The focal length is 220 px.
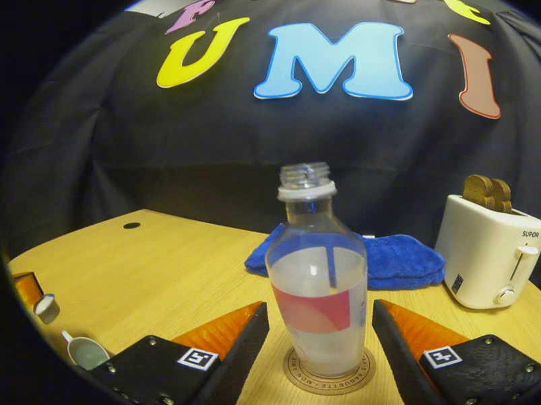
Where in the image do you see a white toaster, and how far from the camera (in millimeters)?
(494, 255), 140 millimeters

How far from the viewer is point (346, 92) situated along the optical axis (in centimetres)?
38.7

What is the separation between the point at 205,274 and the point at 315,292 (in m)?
0.294

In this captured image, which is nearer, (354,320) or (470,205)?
(354,320)

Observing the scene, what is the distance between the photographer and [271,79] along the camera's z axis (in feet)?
1.456

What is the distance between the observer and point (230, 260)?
1.306 feet

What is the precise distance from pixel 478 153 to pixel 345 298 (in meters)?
0.489

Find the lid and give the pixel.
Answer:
(46, 307)

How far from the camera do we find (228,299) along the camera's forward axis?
274mm

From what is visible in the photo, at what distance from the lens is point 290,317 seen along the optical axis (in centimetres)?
10.9

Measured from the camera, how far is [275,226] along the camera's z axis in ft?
1.761

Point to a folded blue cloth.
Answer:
(399, 258)

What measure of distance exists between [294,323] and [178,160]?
2.048 ft

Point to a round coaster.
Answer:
[327,384]

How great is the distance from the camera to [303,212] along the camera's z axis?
107mm

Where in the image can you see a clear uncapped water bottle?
[318,282]

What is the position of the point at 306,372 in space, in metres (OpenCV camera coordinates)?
(0.020, 0.175, 0.135)

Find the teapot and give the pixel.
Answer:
[85,352]

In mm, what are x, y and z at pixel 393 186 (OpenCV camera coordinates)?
(254, -43, 397)

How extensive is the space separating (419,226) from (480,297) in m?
0.261

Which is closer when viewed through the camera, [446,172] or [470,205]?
[470,205]

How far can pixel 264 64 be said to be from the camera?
1.453ft

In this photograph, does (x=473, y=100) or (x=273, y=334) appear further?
(x=473, y=100)
